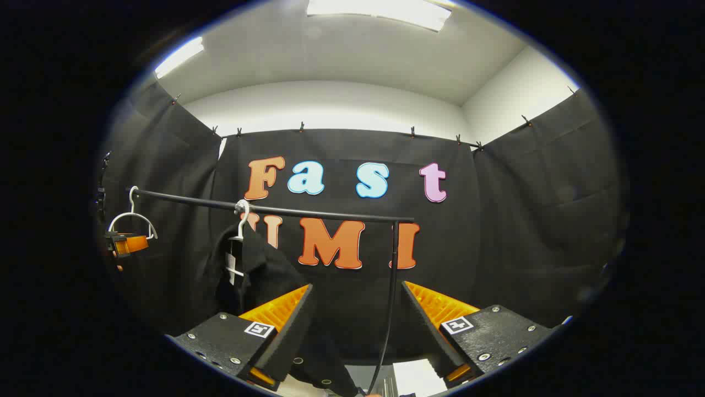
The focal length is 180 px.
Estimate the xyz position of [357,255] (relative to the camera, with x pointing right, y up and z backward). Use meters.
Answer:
(0.017, -0.352, -1.003)

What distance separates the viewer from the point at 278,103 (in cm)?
174.3

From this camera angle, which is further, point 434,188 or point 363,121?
point 363,121

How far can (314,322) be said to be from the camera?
35.99 inches

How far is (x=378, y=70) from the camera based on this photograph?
1.807 metres

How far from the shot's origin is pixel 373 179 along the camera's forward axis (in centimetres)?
115.3

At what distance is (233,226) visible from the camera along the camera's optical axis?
37.6 centimetres

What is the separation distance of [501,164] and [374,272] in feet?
4.086

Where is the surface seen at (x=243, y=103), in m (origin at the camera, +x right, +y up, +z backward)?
(-1.565, 1.593, -1.718)

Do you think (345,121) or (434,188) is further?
(345,121)

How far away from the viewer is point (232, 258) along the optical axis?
37.7cm

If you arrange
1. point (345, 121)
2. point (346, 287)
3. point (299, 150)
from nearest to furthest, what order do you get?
point (346, 287), point (299, 150), point (345, 121)

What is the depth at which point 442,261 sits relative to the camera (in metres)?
1.003

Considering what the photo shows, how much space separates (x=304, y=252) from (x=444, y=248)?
89.9 centimetres

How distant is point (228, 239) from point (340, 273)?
0.754 metres

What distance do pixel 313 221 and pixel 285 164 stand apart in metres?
0.542

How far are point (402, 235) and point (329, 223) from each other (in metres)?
0.464

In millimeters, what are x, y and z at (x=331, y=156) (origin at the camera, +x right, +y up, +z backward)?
(-160, 369, -1204)

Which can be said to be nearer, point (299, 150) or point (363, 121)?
point (299, 150)

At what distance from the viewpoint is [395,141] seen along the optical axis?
1255mm

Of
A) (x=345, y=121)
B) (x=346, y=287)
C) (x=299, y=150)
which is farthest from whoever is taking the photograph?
(x=345, y=121)

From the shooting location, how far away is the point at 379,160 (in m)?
1.198

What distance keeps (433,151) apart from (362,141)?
0.564 m
